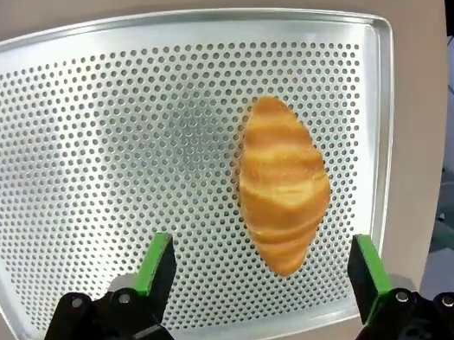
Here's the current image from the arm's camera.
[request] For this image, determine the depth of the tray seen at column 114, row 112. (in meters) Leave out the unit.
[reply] 0.216
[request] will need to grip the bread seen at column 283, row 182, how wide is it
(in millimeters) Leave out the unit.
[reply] 66
